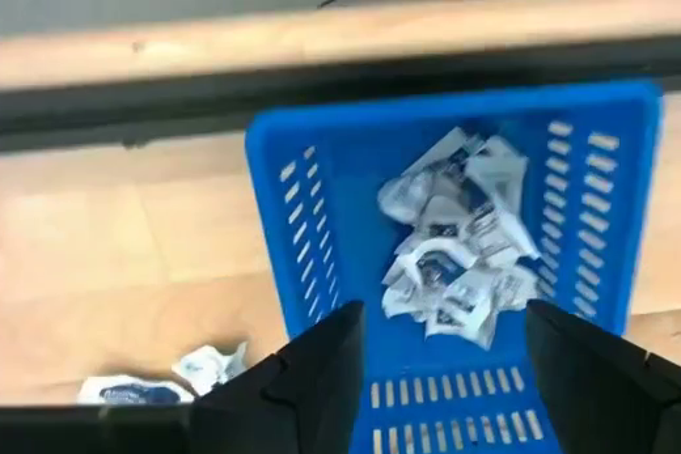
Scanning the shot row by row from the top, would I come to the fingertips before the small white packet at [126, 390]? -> yes
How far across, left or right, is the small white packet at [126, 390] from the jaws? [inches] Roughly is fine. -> left by 6 inches
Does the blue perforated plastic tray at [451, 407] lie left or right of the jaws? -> right
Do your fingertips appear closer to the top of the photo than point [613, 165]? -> no
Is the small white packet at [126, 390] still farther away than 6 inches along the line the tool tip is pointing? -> no
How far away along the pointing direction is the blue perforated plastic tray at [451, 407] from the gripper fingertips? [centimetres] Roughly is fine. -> around 6 centimetres
